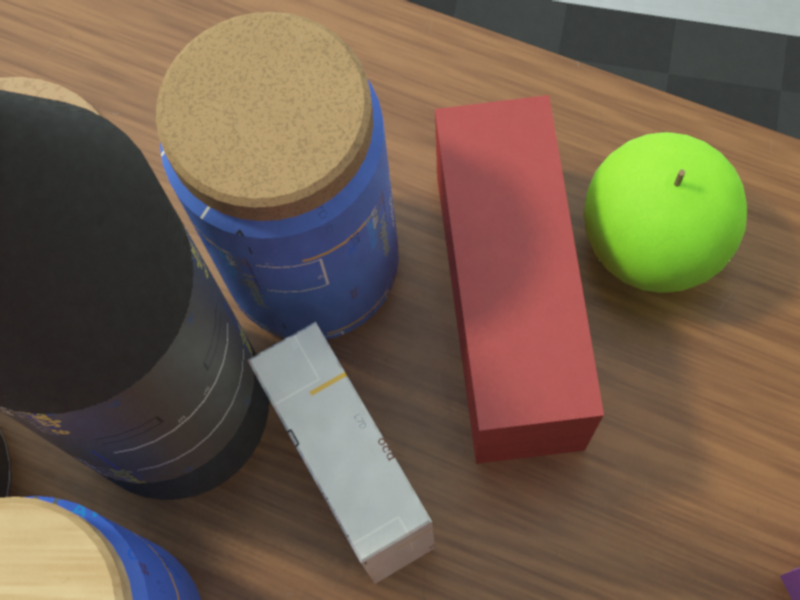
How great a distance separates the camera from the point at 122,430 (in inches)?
14.23

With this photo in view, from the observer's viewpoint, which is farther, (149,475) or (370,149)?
(149,475)

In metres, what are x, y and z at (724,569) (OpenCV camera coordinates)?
(0.121, 0.100, 0.457)

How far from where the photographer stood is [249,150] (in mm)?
364

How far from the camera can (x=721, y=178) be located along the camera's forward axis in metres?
0.450

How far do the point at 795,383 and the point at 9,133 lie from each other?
32.8 cm

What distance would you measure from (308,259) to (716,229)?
15.2cm

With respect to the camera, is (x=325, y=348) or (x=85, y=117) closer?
(x=85, y=117)

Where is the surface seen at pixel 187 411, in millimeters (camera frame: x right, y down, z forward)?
(-66, 34, 381)

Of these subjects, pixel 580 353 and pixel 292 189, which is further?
pixel 580 353

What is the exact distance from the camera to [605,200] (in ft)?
1.495

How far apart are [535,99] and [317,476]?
16.0 centimetres

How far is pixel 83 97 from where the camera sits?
0.529m

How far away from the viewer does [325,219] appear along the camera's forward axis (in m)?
0.377

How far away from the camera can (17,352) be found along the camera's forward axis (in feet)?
0.951

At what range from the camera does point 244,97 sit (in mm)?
370

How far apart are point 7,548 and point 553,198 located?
217mm

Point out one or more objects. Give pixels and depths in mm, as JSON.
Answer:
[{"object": "block", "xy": [515, 281], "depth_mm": 430}, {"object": "box", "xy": [345, 452], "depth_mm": 401}]
